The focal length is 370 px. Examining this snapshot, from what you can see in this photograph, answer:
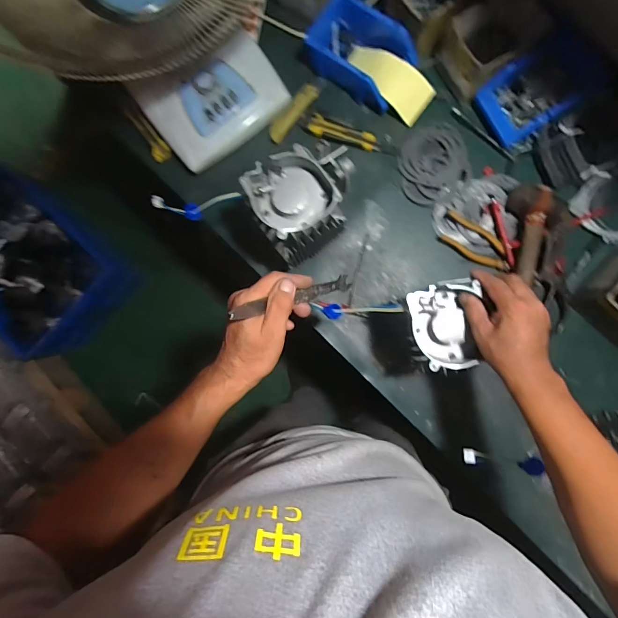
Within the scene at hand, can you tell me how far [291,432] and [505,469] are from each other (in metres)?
0.46

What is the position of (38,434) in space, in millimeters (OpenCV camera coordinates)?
(-880, 408, 1189)

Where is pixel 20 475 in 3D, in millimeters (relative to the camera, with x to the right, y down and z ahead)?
(-948, 549, 1201)

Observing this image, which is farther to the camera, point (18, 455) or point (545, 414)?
point (18, 455)

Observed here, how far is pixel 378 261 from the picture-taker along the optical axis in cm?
70.2

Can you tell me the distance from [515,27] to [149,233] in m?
1.27

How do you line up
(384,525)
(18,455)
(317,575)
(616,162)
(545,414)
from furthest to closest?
(18,455) → (616,162) → (545,414) → (384,525) → (317,575)

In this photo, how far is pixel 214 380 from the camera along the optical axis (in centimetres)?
37.0

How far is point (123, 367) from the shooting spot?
55.54 inches

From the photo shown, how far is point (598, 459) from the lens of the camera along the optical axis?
356 mm

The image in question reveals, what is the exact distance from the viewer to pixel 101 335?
1342mm

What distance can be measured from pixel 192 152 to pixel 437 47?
485 millimetres

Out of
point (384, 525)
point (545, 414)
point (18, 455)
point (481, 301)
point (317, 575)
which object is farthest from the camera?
point (18, 455)

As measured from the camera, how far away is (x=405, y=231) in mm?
701

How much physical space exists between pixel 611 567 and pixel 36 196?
5.432ft

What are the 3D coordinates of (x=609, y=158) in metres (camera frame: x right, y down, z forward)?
(0.548, -0.274, 0.666)

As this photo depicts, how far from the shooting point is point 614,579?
1.024 feet

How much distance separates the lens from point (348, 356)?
2.324 feet

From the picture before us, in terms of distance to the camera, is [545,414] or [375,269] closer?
[545,414]

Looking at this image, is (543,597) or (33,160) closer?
(543,597)

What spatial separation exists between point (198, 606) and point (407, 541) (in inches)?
5.08

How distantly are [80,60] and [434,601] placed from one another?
65.5cm

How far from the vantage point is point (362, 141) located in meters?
0.69
